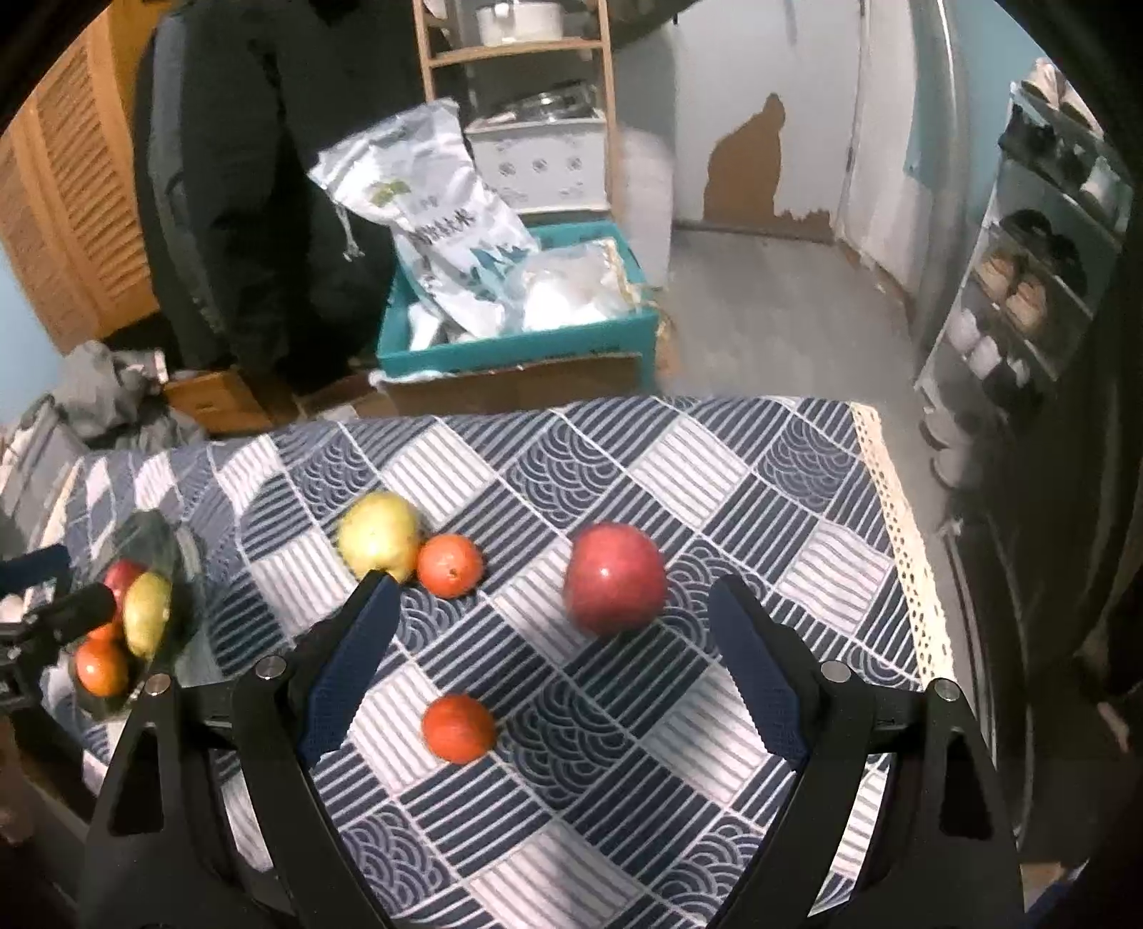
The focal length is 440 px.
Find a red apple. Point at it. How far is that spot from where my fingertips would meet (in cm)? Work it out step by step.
Where the fingertips would meet: pixel (556, 584), depth ≈ 12.9 cm
Red apple: pixel (615, 577), depth ≈ 24.1 cm
Forward = object depth - fingertip depth = 24.1 - 12.9 = 11.2 cm
Right of the fingertips ≈ 3.4 cm
Down from the fingertips ≈ 2.8 cm
Straight-line distance = √(forward² + right² + down²) = √(11.2² + 3.4² + 2.8²) = 12.0 cm
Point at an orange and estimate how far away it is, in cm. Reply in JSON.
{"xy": [451, 565], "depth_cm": 28.2}
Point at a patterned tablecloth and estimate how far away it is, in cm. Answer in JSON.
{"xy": [644, 758], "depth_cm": 22.6}
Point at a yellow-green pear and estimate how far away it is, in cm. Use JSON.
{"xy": [379, 534], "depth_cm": 27.4}
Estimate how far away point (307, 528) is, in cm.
33.7
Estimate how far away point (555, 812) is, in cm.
20.4
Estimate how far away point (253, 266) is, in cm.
48.3
